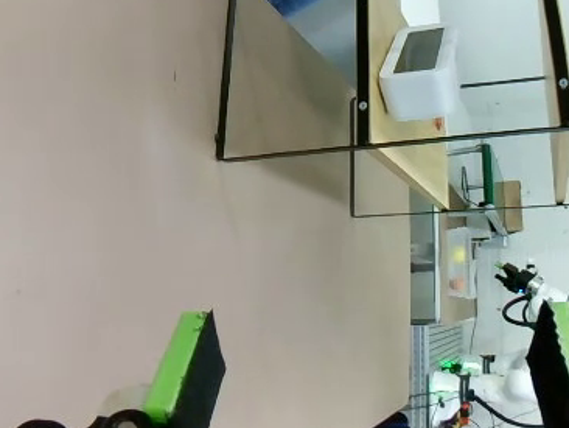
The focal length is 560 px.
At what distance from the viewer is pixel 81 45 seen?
39.1 centimetres

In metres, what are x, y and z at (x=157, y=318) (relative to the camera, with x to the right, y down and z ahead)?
(-0.107, 0.089, 0.464)

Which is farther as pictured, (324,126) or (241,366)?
(324,126)

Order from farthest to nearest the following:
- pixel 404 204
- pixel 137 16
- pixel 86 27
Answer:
pixel 404 204, pixel 137 16, pixel 86 27

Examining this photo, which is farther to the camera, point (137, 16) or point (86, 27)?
point (137, 16)

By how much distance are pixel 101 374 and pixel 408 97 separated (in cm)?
36.0

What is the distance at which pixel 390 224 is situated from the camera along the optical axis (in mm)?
1123

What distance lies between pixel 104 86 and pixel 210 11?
0.620 ft

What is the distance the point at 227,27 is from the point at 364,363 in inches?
24.20

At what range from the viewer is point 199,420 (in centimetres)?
11.8

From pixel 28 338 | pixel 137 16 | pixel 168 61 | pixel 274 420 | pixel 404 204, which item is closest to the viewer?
pixel 28 338

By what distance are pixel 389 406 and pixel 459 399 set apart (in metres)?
1.103

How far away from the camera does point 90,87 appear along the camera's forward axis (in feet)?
1.311

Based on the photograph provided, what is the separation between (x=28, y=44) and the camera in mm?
343

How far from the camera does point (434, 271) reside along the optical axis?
6.958 feet

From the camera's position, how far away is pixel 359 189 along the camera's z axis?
0.959 metres

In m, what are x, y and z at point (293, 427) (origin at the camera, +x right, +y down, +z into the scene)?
(0.008, 0.270, 0.679)

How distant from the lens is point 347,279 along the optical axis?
882mm

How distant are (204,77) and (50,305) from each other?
0.924 ft

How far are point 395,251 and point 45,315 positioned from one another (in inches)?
34.63

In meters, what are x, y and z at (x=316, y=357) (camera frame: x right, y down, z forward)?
(0.042, 0.198, 0.759)

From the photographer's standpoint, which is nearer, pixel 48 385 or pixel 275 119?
pixel 48 385

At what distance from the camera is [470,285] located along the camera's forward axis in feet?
7.950
